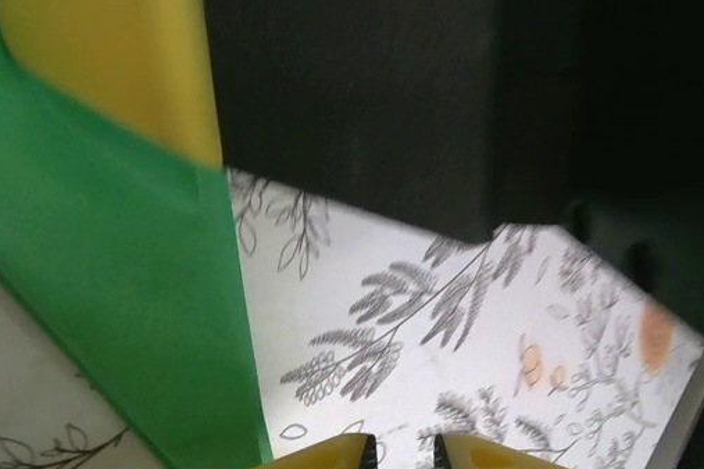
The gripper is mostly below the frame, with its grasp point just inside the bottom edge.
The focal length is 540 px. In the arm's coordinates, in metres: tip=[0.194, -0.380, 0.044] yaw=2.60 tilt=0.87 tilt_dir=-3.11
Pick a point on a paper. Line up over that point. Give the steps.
Paper: pixel (114, 301)
Spot straight below the gripper: (302, 417)
Offset right in the image ≈ -0.037 m
Offset up in the image ≈ 0.028 m
Image right, in the arm's axes = (cos(yaw), sin(yaw)) = (cos(2.60), sin(2.60)) = (-0.857, 0.516)
Image up, in the arm's axes = (-sin(yaw), cos(yaw)) = (-0.516, -0.857)
Move = offset right × image right + offset up × image up = -0.037 × (-0.857, 0.516) + 0.028 × (-0.516, -0.857) = (0.017, -0.043) m
Target = tip + move = (0.194, -0.380) + (0.017, -0.043) = (0.211, -0.423) m
Length of the move = √(0.017² + (-0.043)²) = 0.046 m
Lined up already (within 0.02 m)? 0.046 ≥ 0.02, so no
